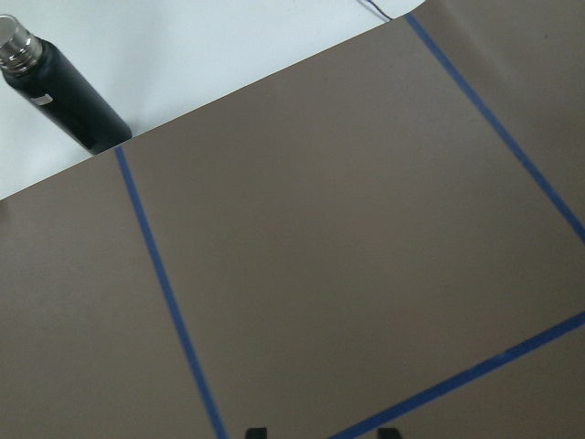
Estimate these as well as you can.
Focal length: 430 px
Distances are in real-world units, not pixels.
Between the point at 326,327 and the point at 14,404, the distance is 32.7 centimetres.
The z-distance from the camera to the point at 344,379 is 39.6 centimetres.
The distance from the camera to the point at 273,51 is 65.9 centimetres.
A string stretched from the point at 389,101 to the point at 230,110 would measure 18.9 centimetres.
The camera sees the point at 230,110 at a depth of 51.6 centimetres.
The distance from the camera to the point at 370,237 is 43.9 centimetres.
The camera's distance to the point at 14,404 comes out to 42.9 centimetres.
Along the camera's viewing axis, the point at 389,101 is 49.2 centimetres out.
